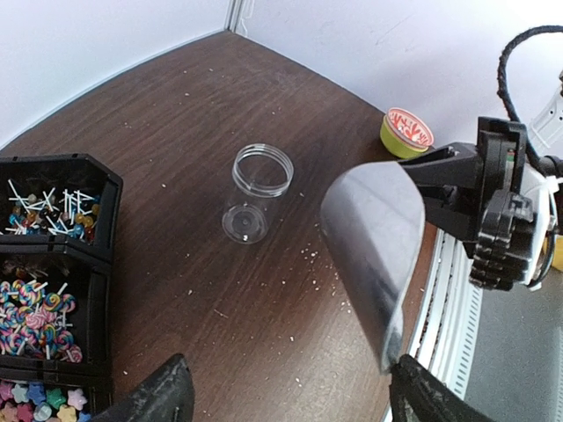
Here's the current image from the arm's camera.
If the black tray at [81, 171] were slid straight up to the top edge of the photo, would it still be in the right half?
1. yes
2. no
2
With col = 1 - int(2 * x / width), which index would the black tray at [81, 171] get, column 0 or column 1?
1. column 1
2. column 0
1
